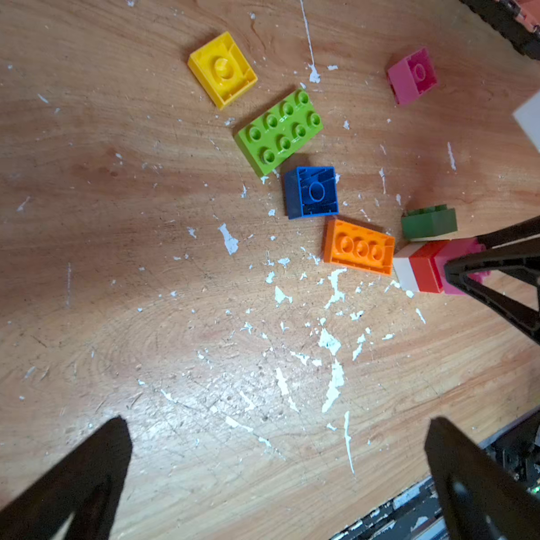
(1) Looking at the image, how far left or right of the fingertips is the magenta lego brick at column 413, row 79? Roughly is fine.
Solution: Something like 0.11 m right.
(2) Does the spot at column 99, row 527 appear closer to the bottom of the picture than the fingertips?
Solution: Yes.
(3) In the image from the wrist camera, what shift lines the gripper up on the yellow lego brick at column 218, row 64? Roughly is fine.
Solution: Translate 0.04 m left and 0.11 m up.
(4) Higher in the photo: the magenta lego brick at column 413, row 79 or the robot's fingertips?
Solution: The magenta lego brick at column 413, row 79 is higher in the photo.
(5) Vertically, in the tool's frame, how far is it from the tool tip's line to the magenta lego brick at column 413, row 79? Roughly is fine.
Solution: You need 0.10 m up.
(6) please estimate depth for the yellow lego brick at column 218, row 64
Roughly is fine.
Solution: Approximately 0.19 m.
